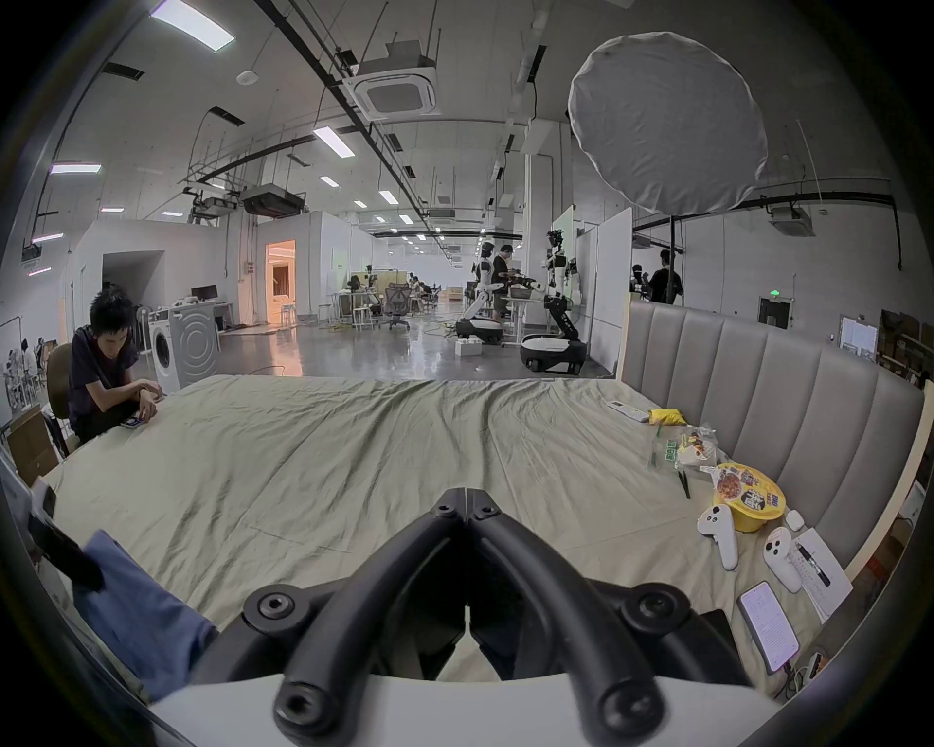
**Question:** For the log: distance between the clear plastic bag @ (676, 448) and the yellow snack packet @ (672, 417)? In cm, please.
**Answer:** 16.6 cm

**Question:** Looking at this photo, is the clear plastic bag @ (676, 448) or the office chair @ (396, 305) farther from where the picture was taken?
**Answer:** the office chair

